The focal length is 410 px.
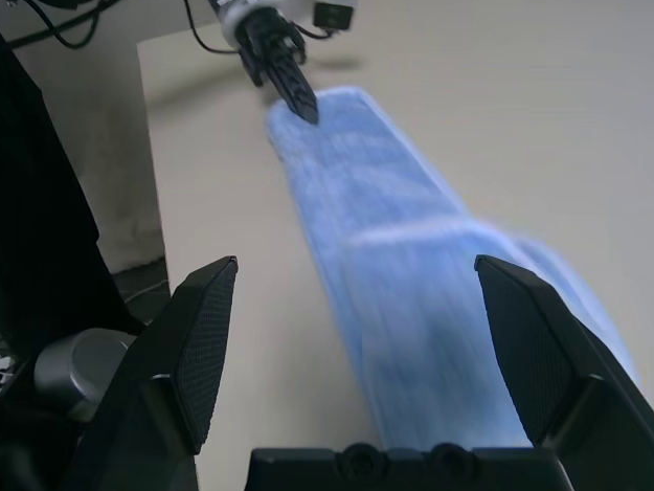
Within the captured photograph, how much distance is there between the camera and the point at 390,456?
0.214 ft

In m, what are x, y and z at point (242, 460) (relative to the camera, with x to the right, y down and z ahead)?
(-0.041, 0.103, 0.195)

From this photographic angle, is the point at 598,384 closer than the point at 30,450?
Yes

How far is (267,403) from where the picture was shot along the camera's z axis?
0.698 feet

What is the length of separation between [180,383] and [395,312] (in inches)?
6.41

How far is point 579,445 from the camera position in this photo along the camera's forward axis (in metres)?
0.080

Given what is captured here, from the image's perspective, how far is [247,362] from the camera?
0.762 ft

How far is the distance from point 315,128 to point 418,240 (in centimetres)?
17.4

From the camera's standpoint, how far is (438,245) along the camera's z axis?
248mm

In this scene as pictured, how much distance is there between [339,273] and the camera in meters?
0.255

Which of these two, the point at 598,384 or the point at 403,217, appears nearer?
the point at 598,384

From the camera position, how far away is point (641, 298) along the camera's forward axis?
208 millimetres

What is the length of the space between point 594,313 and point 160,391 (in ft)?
0.689

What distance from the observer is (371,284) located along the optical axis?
9.56 inches

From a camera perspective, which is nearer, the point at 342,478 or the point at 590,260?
the point at 342,478

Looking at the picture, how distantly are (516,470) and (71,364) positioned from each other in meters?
0.417

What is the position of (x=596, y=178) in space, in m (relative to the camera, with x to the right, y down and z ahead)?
(0.178, -0.044, 0.271)
